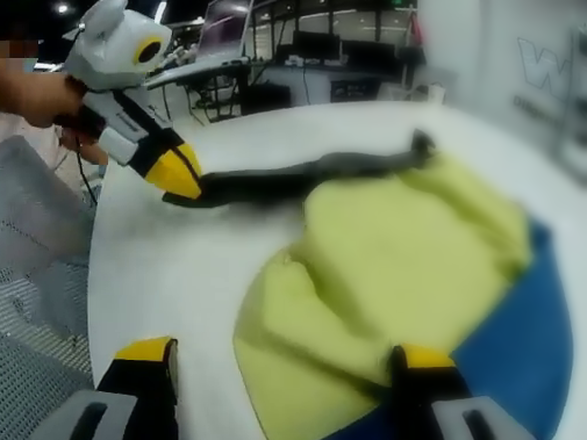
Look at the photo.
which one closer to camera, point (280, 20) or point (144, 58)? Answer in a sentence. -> Of point (280, 20) and point (144, 58), the shallower in depth is point (144, 58).
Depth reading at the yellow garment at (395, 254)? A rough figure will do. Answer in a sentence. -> The distance from the camera to the yellow garment at (395, 254) is 161 mm.
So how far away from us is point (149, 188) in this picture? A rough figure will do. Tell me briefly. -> Point (149, 188) lies at roughly 266 mm from the camera.
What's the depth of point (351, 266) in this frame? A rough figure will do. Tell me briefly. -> Point (351, 266) appears at a camera distance of 146 mm.
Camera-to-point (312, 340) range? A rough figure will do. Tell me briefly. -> The z-distance from the camera to point (312, 340) is 114 mm.
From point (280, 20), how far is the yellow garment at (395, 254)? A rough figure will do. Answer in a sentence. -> The real-world distance between point (280, 20) and the yellow garment at (395, 254) is approximately 5709 mm.
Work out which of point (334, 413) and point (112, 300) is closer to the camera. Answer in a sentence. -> In this photo, of point (334, 413) and point (112, 300), the one closer to the camera is point (334, 413).
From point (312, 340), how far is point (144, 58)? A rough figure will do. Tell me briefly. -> distance from point (312, 340) to point (144, 58) is roughly 232 mm
